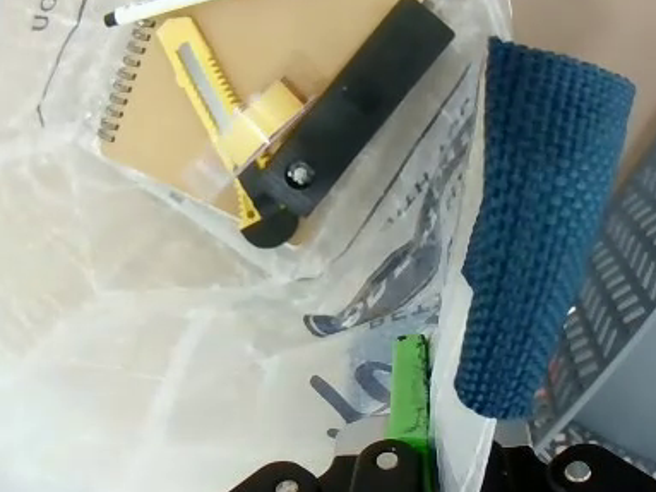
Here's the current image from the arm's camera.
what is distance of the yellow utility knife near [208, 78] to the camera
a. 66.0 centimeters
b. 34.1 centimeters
b
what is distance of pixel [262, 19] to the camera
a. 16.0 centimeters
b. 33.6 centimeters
b
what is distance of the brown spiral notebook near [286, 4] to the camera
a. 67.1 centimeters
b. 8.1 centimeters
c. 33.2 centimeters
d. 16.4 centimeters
c
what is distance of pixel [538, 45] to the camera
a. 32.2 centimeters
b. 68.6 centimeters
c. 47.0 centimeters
a
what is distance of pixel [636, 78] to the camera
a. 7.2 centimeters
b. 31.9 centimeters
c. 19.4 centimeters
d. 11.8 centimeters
b
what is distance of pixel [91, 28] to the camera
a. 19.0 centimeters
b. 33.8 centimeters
b
